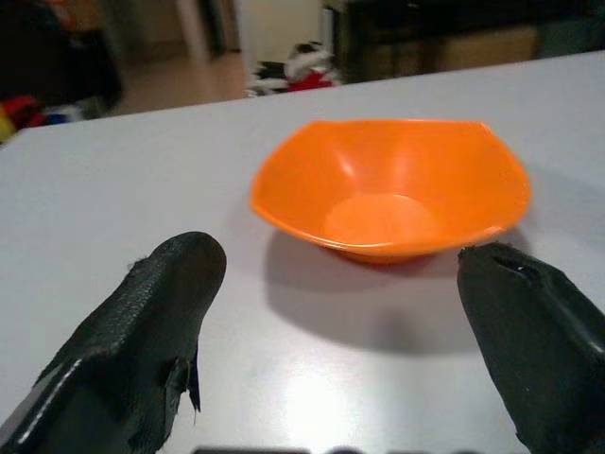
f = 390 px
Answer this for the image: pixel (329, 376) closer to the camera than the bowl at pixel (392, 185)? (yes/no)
yes
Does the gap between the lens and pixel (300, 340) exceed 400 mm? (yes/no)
no
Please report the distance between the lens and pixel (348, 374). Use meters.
About 0.233 m from the camera.
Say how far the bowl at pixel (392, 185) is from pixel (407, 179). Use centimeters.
Roughly 1.5 cm in a straight line.
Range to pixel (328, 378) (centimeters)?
23.1 cm.
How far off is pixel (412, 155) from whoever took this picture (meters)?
Roughly 0.344 m.
